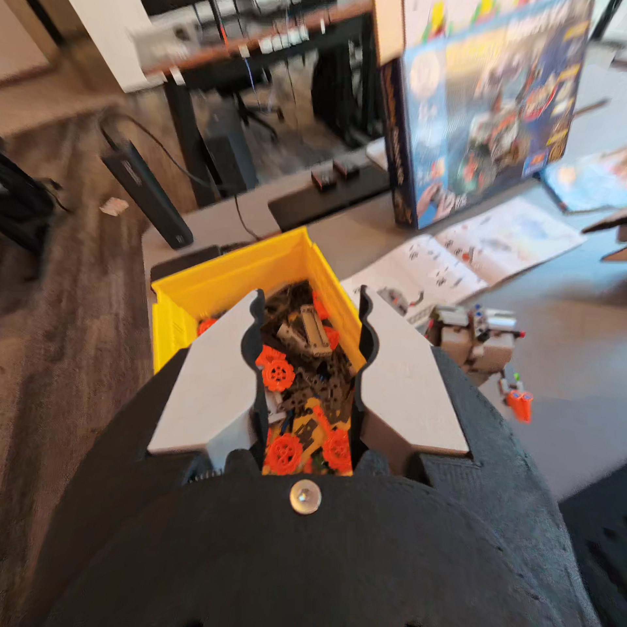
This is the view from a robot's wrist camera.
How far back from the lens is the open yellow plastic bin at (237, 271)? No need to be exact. Roughly 36 cm.
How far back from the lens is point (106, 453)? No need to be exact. Roughly 6 cm.
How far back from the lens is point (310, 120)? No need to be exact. Roughly 229 cm.
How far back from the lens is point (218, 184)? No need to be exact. Roughly 181 cm.
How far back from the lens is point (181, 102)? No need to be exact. Roughly 128 cm.
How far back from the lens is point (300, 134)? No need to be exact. Roughly 218 cm.
